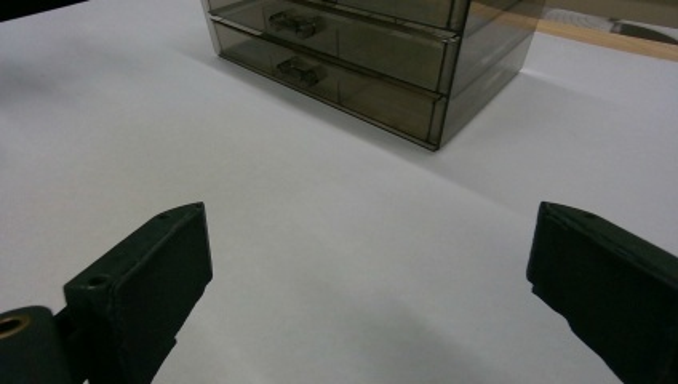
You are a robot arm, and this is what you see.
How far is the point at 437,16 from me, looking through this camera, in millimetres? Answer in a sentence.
Seen from the camera, the point at 437,16 lies at a depth of 166 mm.
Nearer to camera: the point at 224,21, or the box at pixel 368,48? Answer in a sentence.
In the depth comparison of the point at 224,21 and the box at pixel 368,48, the closer one is the box at pixel 368,48.
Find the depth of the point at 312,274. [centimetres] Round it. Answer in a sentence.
Seen from the camera, the point at 312,274 lies at a depth of 16 cm.
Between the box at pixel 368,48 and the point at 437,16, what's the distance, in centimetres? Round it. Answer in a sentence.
Taking depth into account, the box at pixel 368,48 and the point at 437,16 are 5 cm apart.
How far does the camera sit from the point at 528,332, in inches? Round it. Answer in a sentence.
Seen from the camera, the point at 528,332 lies at a depth of 5 in.
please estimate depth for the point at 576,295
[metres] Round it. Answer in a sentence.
The estimated depth of the point at 576,295 from the camera is 0.08 m.
